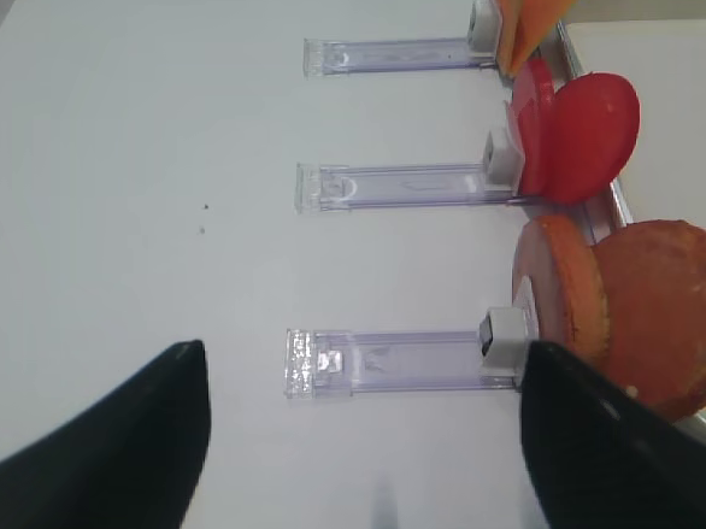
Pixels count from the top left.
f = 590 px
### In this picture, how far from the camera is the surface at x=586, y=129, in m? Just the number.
0.346

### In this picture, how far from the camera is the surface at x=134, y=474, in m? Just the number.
0.089

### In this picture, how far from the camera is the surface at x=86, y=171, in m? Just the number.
0.425

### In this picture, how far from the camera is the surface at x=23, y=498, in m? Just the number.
0.068

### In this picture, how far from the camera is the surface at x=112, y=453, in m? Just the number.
0.081

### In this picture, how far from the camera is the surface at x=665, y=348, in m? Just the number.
0.263

